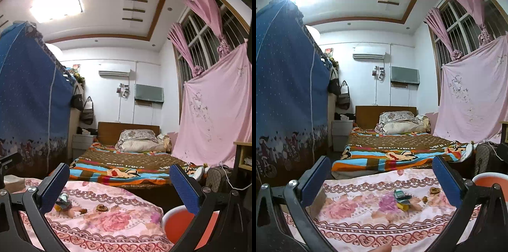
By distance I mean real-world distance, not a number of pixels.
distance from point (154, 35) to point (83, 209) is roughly 3.40 m
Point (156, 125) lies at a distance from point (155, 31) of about 2.42 m.
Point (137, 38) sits 2.52 m from the camera.
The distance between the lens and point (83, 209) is 0.24 m.
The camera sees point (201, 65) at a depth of 1.32 m.
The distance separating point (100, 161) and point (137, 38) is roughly 3.04 m.
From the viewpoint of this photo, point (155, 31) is 2.18 m away.
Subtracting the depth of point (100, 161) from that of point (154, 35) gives 1.12 m.
